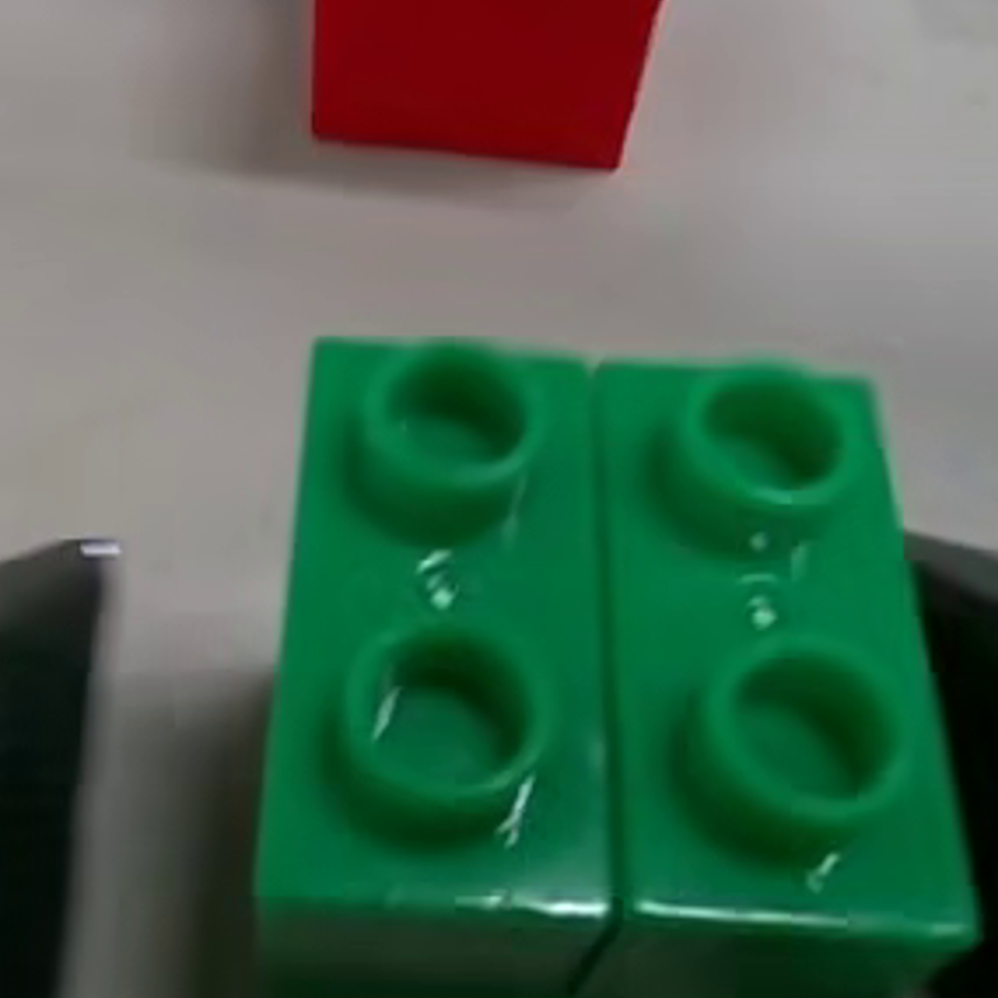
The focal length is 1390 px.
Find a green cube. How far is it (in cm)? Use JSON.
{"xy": [789, 852], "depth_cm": 6.7}
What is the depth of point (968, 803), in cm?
8.3
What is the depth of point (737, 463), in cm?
8.2
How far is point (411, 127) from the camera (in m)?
0.138
